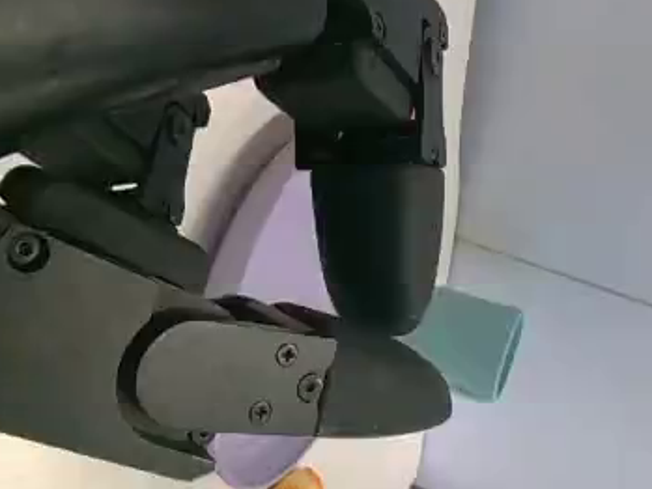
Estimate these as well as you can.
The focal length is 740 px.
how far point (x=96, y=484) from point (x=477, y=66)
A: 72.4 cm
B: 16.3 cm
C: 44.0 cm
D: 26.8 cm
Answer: C
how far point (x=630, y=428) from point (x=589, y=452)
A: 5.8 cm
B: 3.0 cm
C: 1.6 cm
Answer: A
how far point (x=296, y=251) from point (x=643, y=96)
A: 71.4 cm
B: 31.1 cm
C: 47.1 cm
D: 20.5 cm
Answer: B
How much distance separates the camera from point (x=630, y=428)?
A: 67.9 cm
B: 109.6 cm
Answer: A
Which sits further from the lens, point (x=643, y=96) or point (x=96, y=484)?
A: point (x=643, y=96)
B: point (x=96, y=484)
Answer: A
